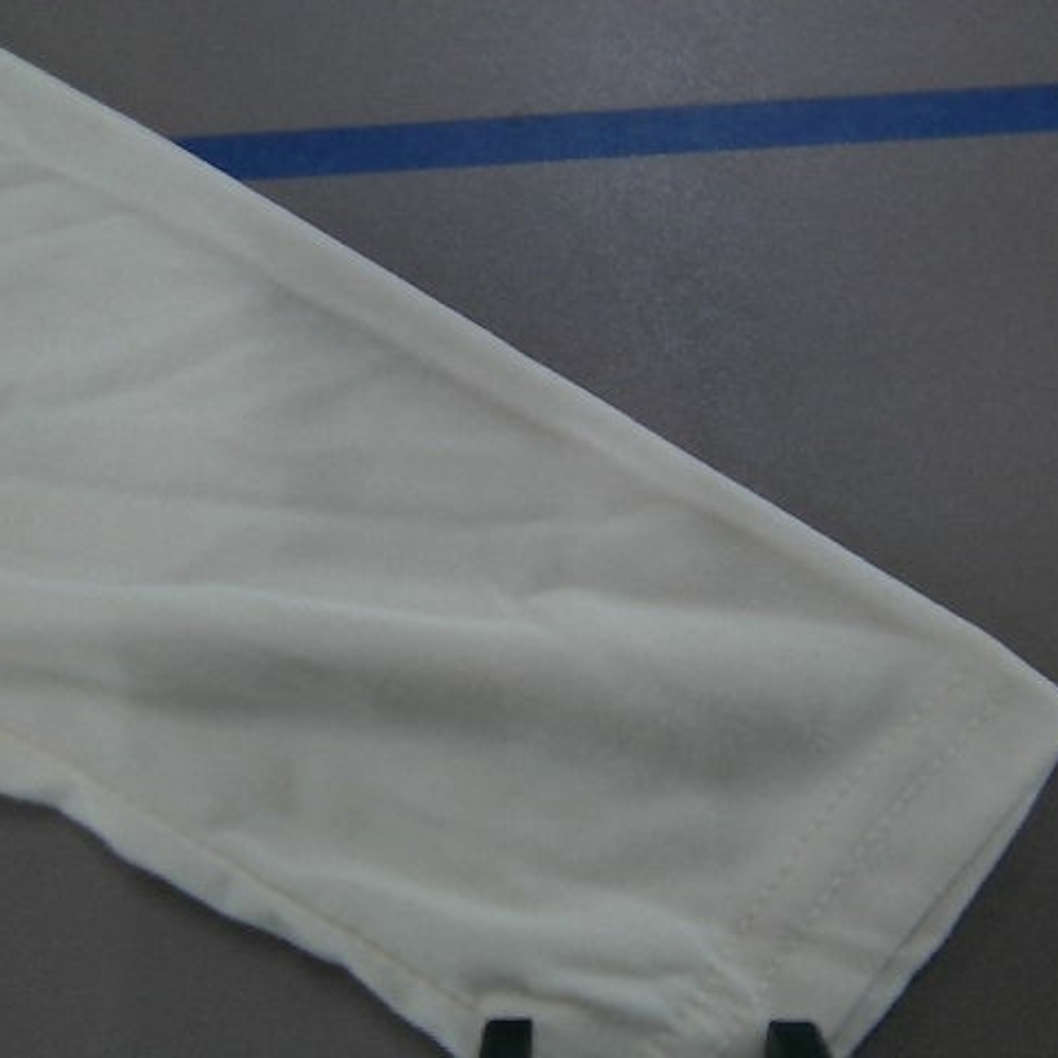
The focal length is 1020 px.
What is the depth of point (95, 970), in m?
0.165
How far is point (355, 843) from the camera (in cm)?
16.7
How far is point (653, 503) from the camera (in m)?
0.178
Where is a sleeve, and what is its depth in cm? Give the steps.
Position in the image: (258, 571)
Edges: (163, 876), (485, 334)
Span in the image = √((485 - 163)² + (876 - 334)²) = 630 px
Real span ≈ 10.8 cm
Depth = focal length × real span / span in the image = 1020 × 10.8 / 630 = 17.5 cm
